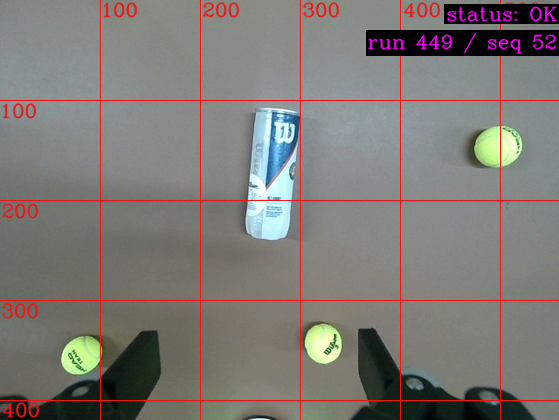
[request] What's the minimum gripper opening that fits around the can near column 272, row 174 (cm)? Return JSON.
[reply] {"answer_cm": 7.2}
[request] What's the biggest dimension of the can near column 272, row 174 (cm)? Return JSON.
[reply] {"answer_cm": 20.6}
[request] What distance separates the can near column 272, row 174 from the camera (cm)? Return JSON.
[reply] {"answer_cm": 53.4}
